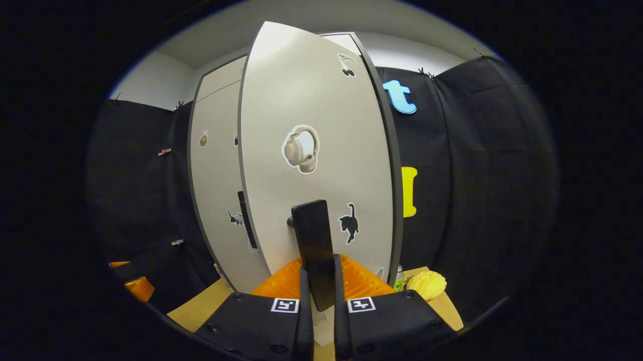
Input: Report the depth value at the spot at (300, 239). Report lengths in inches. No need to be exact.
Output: I'd estimate 4 in.
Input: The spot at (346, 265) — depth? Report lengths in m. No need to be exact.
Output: That's 0.11 m.
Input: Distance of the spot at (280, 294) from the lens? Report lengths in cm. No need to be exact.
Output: The spot at (280, 294) sits about 7 cm away.
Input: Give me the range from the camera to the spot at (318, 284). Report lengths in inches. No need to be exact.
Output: I'd estimate 4 in.
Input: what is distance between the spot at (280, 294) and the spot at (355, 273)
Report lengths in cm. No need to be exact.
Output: 6 cm
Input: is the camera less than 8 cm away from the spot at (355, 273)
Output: No
